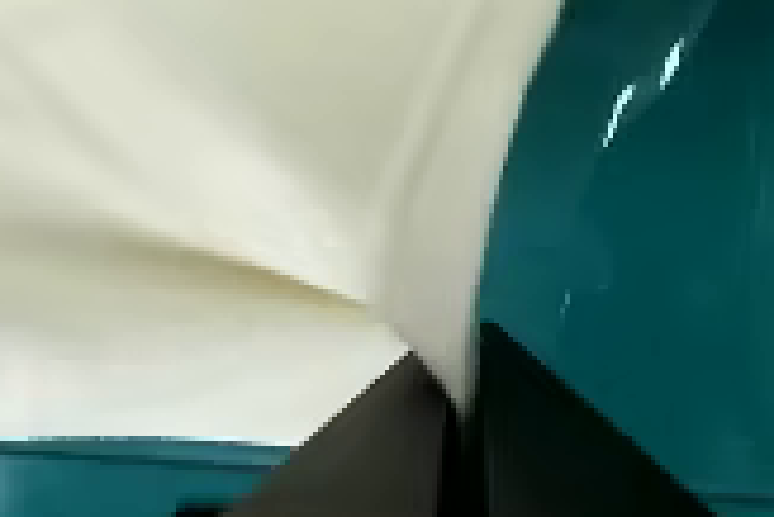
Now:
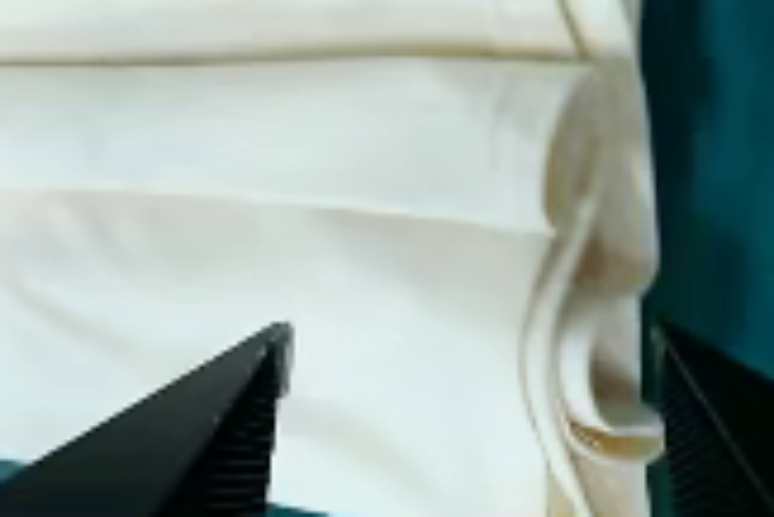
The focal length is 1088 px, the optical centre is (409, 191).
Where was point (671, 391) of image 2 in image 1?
on the gripper
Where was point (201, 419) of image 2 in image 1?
on the gripper
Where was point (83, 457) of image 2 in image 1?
on the gripper
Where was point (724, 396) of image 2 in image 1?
on the gripper
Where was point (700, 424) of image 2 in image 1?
on the gripper
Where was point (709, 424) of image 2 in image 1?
on the gripper
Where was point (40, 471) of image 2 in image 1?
on the gripper
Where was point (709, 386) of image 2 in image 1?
on the gripper
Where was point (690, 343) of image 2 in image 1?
on the gripper
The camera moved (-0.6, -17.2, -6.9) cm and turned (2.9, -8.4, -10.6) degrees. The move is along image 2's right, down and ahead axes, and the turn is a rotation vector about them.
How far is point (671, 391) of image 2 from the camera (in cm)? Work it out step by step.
In image 1: it moves with the camera, so can't triangulate
Estimated depth ≈ 15.0 cm
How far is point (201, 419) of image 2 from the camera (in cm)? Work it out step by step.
In image 1: it moves with the camera, so can't triangulate
Estimated depth ≈ 13.1 cm
